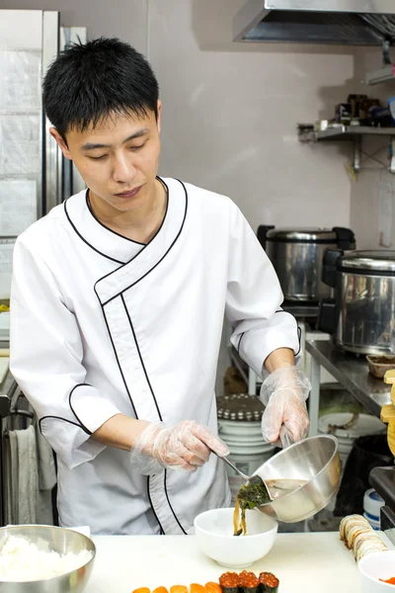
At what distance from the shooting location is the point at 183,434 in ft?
4.28

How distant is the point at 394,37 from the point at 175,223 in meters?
1.71

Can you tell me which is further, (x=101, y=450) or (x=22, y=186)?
(x=22, y=186)

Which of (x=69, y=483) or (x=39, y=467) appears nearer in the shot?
(x=69, y=483)

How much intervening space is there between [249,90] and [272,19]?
1.60m

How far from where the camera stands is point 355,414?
9.91 ft

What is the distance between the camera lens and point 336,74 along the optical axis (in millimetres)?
4375

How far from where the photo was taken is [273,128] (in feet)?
14.4

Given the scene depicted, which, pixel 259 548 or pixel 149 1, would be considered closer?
pixel 259 548

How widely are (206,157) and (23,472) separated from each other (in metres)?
2.52

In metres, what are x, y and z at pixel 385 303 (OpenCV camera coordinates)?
(0.63, 0.02, 2.54)

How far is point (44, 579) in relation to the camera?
3.30 feet

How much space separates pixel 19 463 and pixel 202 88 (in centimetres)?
269

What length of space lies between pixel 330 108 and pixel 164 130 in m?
0.97

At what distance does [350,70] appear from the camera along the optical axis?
4379 mm

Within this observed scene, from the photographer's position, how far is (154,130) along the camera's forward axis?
143cm

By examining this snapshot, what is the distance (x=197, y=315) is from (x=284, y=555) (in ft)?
1.70

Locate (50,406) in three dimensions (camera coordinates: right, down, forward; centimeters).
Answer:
(-28, 21, 145)

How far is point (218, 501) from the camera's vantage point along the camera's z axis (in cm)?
168

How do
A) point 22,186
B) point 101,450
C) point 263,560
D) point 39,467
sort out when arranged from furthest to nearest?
point 22,186
point 39,467
point 101,450
point 263,560

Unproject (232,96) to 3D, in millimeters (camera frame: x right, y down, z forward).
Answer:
(201, -1144, 4332)

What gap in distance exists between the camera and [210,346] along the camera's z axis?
162cm

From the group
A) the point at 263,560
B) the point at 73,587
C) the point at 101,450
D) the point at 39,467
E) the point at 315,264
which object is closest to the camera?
the point at 73,587
